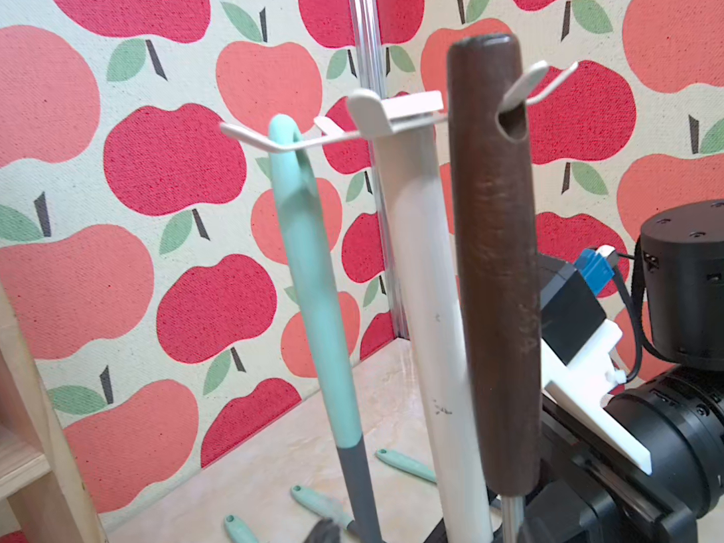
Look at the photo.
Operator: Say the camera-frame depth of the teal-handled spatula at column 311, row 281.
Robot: Roughly 14.4 cm.
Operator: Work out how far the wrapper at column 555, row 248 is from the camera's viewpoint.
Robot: I can't find the wrapper in this picture.
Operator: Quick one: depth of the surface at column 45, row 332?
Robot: Roughly 56.1 cm.
